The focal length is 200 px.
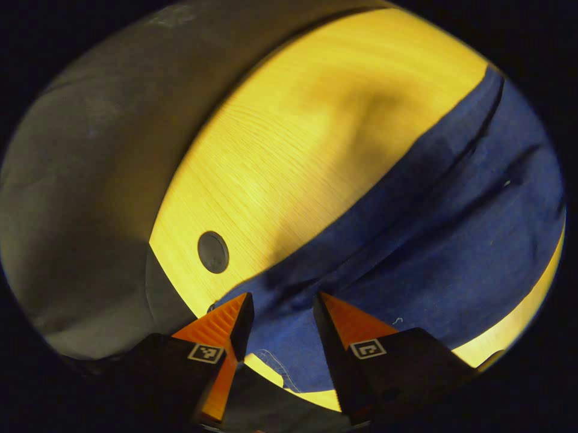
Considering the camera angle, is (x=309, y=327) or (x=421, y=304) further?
(x=309, y=327)

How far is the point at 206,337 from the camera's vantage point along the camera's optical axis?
7.4cm

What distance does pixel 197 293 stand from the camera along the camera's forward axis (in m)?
0.223

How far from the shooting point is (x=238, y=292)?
185mm

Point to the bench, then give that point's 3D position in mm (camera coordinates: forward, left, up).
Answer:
[285,138], at (147, 3, 73)

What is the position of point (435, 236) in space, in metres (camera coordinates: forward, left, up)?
(0.106, -0.103, -0.015)

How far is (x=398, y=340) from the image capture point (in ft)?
0.193

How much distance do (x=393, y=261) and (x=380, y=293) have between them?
3.1cm

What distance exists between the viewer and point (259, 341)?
17.1 cm

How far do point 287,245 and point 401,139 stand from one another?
130mm

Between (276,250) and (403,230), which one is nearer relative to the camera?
(403,230)

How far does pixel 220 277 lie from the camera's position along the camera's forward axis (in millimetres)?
196

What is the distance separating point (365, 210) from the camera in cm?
12.8

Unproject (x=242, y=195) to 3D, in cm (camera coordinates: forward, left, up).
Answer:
(17.0, 4.2, 2.2)

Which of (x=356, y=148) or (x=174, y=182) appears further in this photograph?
(x=174, y=182)

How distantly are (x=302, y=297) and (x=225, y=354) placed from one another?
99 millimetres

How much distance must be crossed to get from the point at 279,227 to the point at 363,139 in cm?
10.2

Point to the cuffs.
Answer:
(279, 361)

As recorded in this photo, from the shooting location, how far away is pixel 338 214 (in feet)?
0.449
